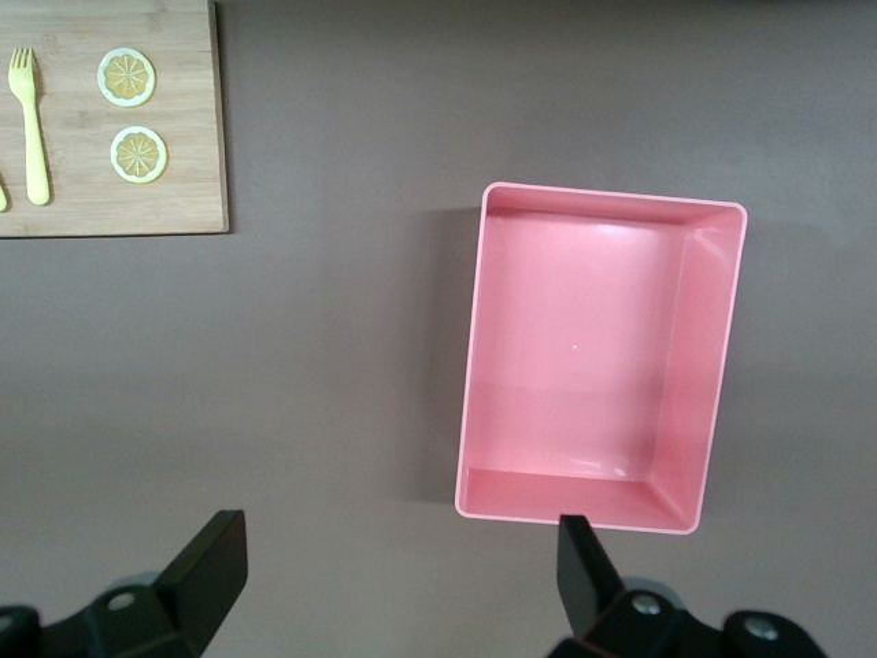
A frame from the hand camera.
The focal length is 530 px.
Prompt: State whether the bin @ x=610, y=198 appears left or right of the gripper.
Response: right

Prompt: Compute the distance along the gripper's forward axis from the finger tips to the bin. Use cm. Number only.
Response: 35.2

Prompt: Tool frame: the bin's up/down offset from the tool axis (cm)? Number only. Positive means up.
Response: 14.5

